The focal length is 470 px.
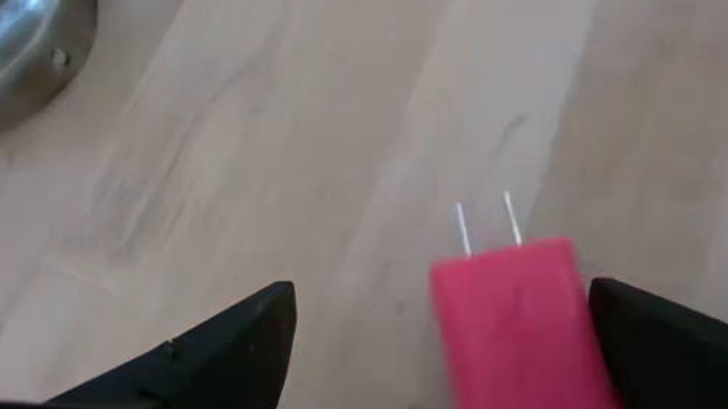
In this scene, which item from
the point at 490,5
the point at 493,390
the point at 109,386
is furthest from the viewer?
the point at 490,5

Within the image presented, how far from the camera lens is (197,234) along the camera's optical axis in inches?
5.57

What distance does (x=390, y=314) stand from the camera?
4.94 inches

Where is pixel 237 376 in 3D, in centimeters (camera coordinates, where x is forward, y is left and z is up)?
(7.8, 2.1, -2.8)

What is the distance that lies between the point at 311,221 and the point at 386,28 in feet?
0.210

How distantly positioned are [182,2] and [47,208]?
0.079 meters

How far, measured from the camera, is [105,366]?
0.450 feet

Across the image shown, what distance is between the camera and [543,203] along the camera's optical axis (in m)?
0.125

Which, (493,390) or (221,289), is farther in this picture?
(221,289)

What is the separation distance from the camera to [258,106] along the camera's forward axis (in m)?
0.148

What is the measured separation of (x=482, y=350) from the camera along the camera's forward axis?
0.090 meters

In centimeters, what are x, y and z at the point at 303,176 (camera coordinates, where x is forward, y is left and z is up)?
(13.9, 1.7, 0.8)

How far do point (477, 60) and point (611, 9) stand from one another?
0.138 feet

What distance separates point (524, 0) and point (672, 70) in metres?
0.047

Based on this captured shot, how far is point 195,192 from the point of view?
145 mm

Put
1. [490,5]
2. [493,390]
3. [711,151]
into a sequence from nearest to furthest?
[493,390] → [711,151] → [490,5]

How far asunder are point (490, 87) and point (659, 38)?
0.164ft

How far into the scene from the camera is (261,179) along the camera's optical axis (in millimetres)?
142

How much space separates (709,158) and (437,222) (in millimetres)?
75

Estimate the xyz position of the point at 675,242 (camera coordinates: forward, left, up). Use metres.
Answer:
(0.116, -0.081, -0.010)

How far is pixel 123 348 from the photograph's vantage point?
137mm

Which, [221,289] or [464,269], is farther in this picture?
[221,289]

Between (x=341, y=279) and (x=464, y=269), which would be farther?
(x=341, y=279)
